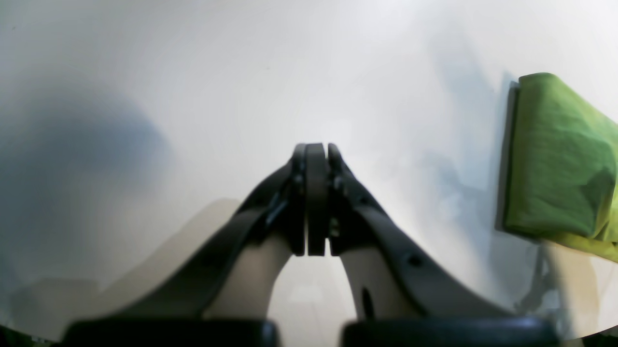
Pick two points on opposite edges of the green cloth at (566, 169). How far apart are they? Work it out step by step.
Physical span ≈ 15.6 cm
Edges: (560, 243), (574, 91)
Apparent span = sqrt((574 - 560)^2 + (243 - 91)^2) = 153 px
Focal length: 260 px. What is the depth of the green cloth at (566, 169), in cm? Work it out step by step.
Depth = focal length * physical span / apparent span = 260 * 15.6 / 153 = 26.5 cm
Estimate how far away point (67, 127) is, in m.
0.16
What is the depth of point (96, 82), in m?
0.16
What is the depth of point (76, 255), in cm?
15.3
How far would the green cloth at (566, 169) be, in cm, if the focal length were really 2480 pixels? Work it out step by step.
Depth = focal length * physical span / apparent span = 2480 * 15.6 / 153 = 252.9 cm
